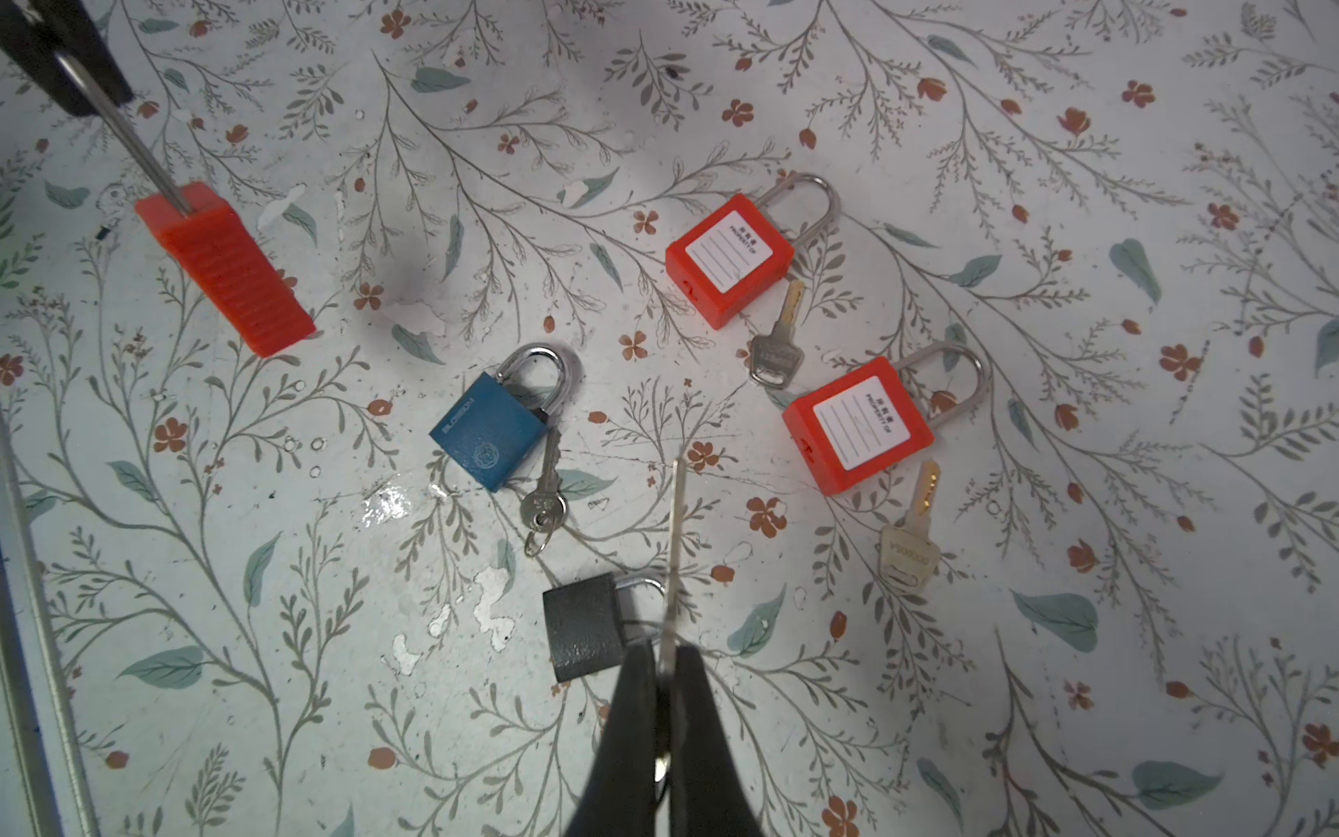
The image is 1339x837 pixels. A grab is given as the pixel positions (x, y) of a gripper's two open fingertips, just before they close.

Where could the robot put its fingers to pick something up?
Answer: [[713, 201], [741, 347]]

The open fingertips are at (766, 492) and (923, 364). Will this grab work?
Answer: Yes

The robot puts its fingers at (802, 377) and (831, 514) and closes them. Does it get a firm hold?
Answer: Yes

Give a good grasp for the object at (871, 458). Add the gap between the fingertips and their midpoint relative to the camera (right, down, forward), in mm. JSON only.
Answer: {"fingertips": [[778, 467], [916, 395]], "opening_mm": 69, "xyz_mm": [80, 10, 203]}

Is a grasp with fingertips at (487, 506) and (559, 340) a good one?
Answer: Yes

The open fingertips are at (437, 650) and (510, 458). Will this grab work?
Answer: No

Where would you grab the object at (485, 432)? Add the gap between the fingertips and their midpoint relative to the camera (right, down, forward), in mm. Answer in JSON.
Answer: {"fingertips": [[469, 368], [564, 455]], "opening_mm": 59, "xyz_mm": [-67, 2, 211]}

